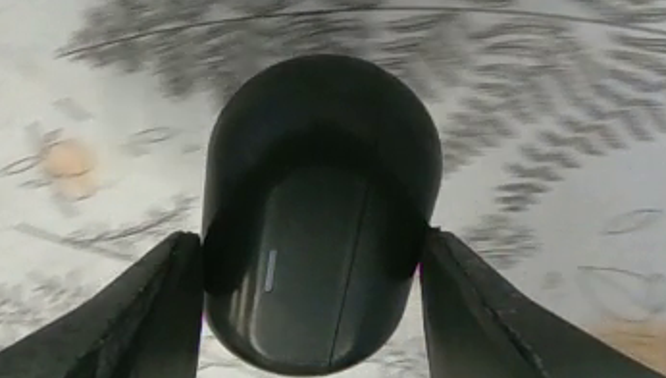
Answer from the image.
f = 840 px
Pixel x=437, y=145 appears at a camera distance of 138 millimeters.
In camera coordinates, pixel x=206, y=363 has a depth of 227 millimeters.
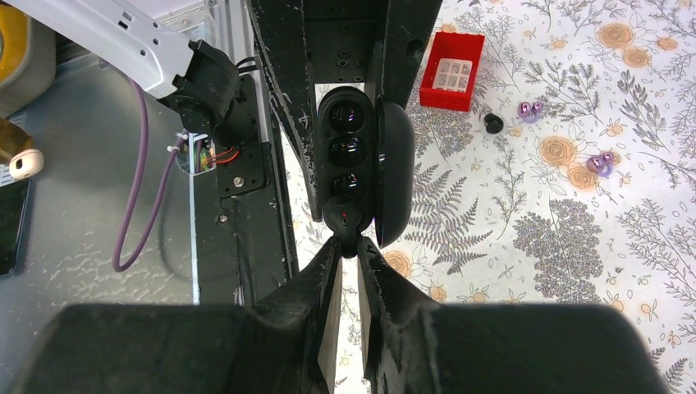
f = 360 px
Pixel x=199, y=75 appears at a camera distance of 396 millimeters.
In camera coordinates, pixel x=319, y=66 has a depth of 181 millimeters.
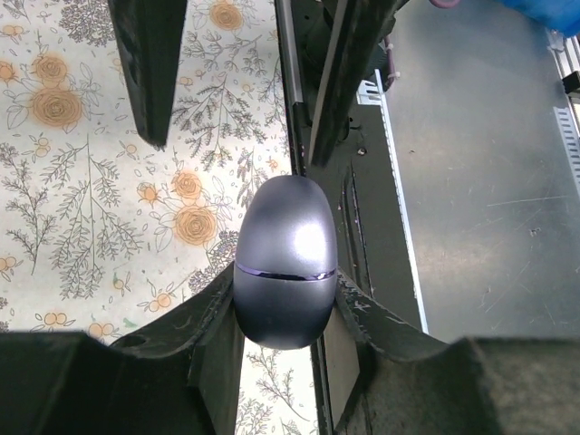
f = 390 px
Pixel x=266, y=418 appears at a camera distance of 359 millimeters.
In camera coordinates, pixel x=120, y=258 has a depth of 353 millimeters.
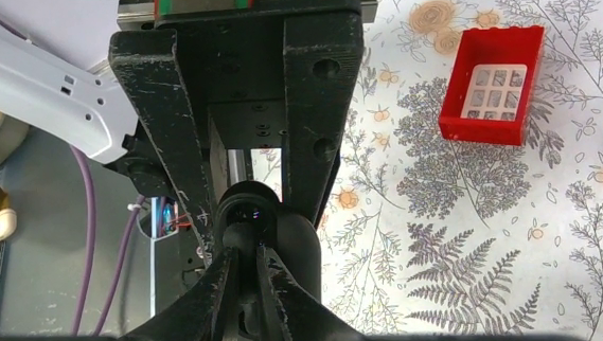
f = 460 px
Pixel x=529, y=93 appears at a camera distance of 397 millimeters.
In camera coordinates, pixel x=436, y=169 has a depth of 433 millimeters.
